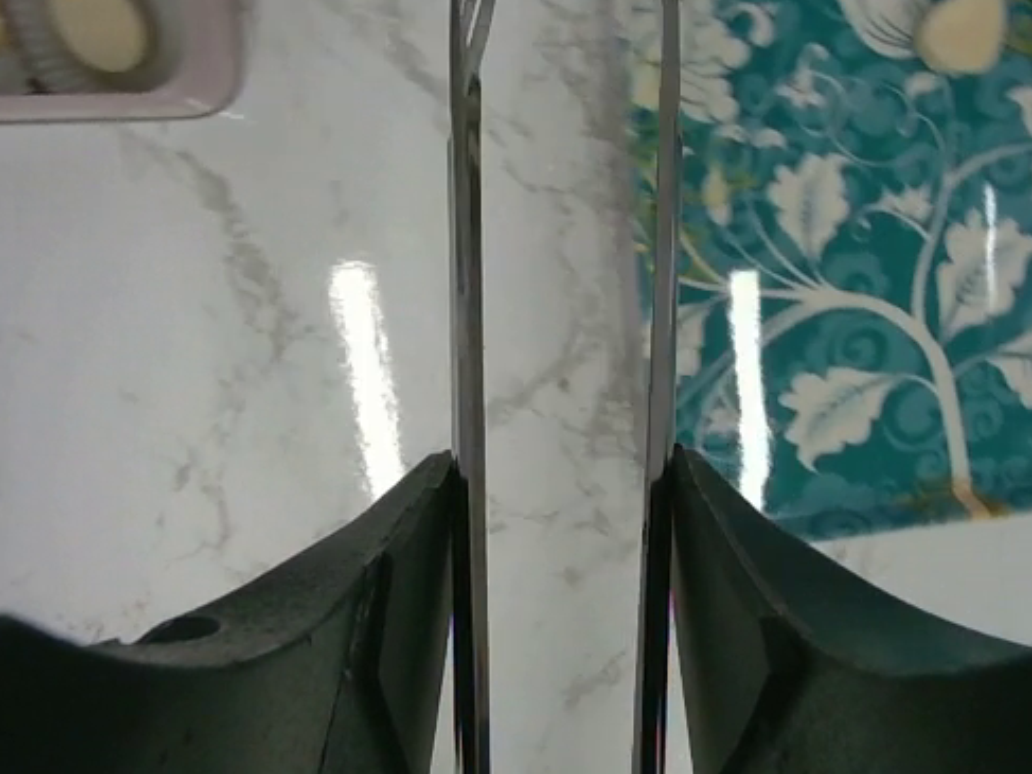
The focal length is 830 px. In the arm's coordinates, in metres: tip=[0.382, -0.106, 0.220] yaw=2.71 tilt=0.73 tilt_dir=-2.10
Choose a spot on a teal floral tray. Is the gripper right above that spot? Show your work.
Teal floral tray: at (954, 285)
Going straight down, the gripper lands at: (524, 331)
Error right in the image ≈ 0.188 m
Error up in the image ≈ 0.017 m
Image right, in the arm's axes = (cos(yaw), sin(yaw)) = (cos(2.71), sin(2.71)) = (-0.908, 0.418)
Image up, in the arm's axes = (-sin(yaw), cos(yaw)) = (-0.418, -0.908)
Move = error right × image right + error up × image up = 0.188 × (-0.908, 0.418) + 0.017 × (-0.418, -0.908) = (-0.178, 0.063) m
New position = tip + move = (0.382, -0.106) + (-0.178, 0.063) = (0.204, -0.043) m
Distance to move = √((-0.178)² + 0.063²) = 0.189 m
Lined up (within 0.02 m)? 0.189 ≥ 0.02, so no
